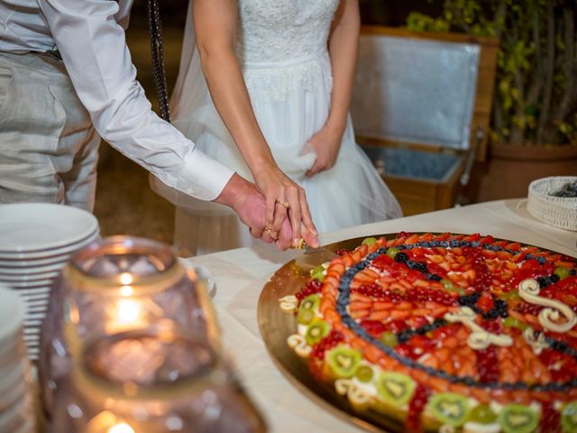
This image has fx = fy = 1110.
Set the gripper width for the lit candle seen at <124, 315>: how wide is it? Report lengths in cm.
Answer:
4.0cm
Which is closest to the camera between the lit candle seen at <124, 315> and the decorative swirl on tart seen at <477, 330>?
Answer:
The lit candle
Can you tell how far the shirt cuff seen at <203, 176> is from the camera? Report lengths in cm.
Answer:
167.9cm
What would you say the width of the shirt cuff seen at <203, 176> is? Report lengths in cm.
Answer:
7.3cm
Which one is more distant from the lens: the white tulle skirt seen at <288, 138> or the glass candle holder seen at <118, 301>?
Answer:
The white tulle skirt
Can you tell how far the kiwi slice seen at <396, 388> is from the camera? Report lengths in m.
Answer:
1.274m
